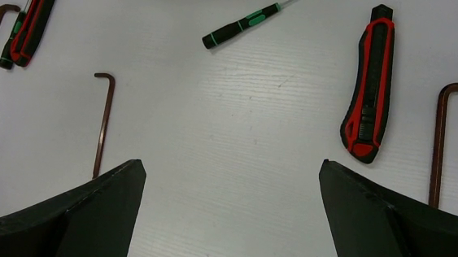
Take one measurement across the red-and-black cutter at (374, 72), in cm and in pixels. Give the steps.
Real span: about 15.4 cm
Endpoints: (356, 157), (389, 8)
Span in pixels = sqrt((389 - 356)^2 + (157 - 8)^2) = 153 px
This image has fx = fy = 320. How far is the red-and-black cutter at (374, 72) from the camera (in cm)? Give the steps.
Distance = focal length * real span / span in pixels = 320 * 15.4 / 153 = 32.2 cm
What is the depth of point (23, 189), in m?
0.453
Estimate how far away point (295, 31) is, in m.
0.361
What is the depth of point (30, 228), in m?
0.070
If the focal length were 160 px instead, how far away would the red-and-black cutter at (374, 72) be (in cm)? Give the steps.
Distance = focal length * real span / span in pixels = 160 * 15.4 / 153 = 16.1 cm
